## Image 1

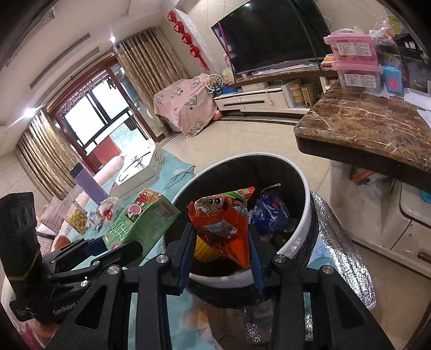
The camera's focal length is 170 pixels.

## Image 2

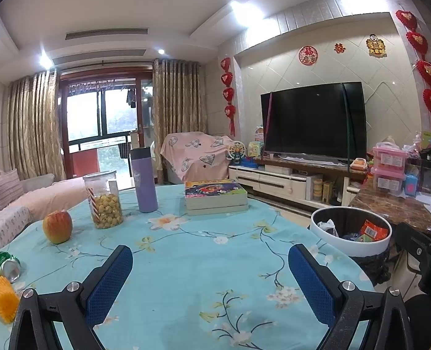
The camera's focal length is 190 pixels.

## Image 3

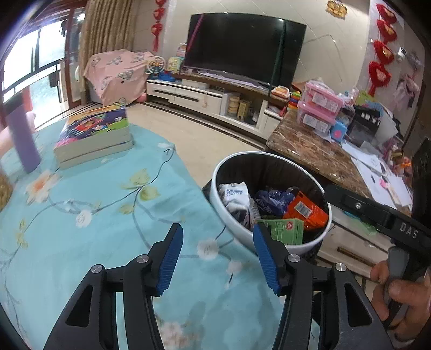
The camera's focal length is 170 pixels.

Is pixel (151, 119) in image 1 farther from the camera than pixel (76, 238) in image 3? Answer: Yes
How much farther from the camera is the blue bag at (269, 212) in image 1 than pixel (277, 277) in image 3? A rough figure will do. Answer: 0.11 m
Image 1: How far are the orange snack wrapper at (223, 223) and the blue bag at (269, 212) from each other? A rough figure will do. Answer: 0.09 m
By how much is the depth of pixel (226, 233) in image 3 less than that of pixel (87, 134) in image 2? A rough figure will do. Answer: 2.48 m
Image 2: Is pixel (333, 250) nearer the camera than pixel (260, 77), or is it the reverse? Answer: Pixel (333, 250)
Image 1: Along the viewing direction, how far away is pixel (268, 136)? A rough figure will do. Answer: 1.17 m
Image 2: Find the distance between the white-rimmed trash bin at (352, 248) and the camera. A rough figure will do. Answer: 0.26 m
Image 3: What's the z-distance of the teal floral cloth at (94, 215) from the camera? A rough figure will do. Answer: 0.19 m
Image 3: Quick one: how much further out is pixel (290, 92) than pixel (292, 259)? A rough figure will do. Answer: 1.08 m
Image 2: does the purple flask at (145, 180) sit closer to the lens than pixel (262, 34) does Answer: Yes
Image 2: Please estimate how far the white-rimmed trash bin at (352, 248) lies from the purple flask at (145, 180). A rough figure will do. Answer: 0.52 m
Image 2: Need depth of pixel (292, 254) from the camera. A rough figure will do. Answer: 0.10 m
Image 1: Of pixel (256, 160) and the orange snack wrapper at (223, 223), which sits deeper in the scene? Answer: Pixel (256, 160)
